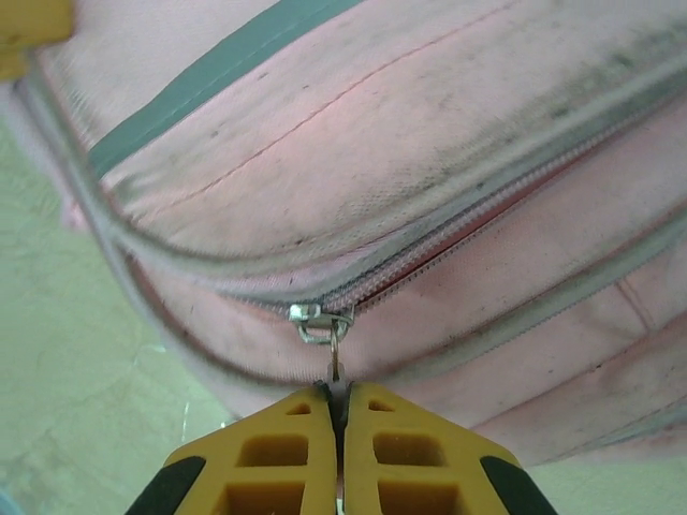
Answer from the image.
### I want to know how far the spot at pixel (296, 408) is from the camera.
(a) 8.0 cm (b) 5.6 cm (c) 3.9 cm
(a)

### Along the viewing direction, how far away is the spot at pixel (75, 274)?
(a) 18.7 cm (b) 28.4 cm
(b)

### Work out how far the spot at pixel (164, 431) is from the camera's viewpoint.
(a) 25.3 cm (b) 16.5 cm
(a)

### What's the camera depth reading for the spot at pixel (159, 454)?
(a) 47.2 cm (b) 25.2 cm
(b)

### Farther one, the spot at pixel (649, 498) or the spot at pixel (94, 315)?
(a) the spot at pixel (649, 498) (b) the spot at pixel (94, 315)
(b)

